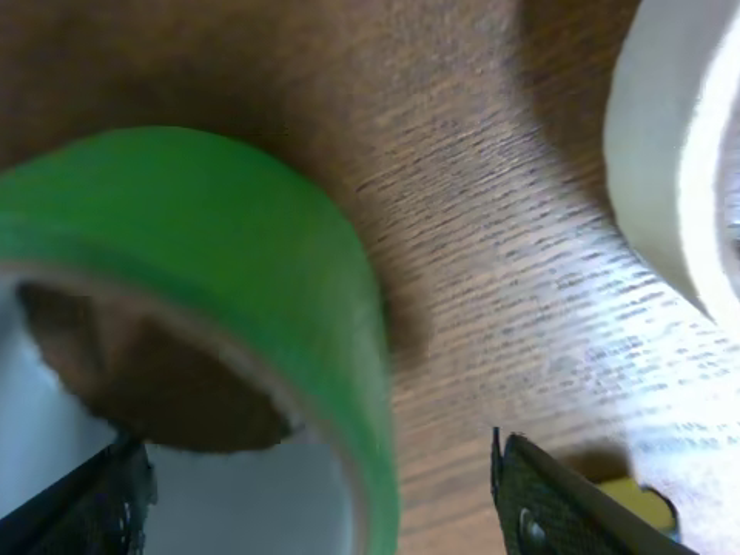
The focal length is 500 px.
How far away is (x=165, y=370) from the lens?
0.12 metres

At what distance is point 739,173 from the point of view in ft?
0.33

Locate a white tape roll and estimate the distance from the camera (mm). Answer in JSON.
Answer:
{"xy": [677, 170], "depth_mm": 73}

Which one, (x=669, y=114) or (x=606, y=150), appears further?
(x=606, y=150)

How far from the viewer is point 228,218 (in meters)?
0.07

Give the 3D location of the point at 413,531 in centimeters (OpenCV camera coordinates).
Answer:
(1.2, 7.2, 14.4)

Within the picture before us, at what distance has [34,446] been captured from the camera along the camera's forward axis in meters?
0.11

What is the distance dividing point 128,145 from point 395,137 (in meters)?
0.05

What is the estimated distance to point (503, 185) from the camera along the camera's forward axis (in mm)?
99

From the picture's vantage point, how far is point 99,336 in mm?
112

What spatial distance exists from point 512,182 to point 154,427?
104 millimetres

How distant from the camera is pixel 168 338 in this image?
113 millimetres

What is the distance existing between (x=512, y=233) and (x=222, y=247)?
0.06 m

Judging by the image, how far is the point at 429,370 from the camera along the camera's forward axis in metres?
0.12

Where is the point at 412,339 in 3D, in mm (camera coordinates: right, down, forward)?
(9, 14, 114)

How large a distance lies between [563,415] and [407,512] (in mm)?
51

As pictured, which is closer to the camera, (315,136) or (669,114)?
(669,114)

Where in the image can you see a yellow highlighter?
(631, 494)

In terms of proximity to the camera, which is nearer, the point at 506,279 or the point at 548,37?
the point at 548,37
